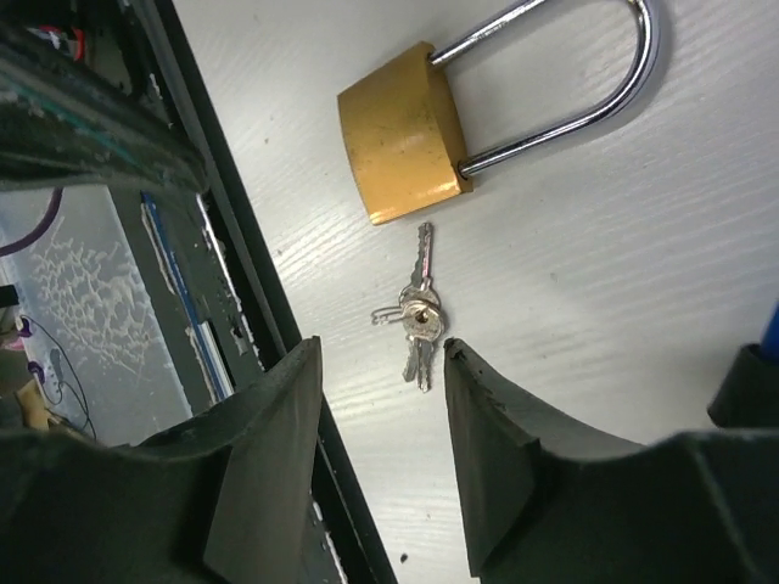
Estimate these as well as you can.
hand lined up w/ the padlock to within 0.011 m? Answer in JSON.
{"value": false}
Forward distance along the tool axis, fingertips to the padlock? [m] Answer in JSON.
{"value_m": 0.068}
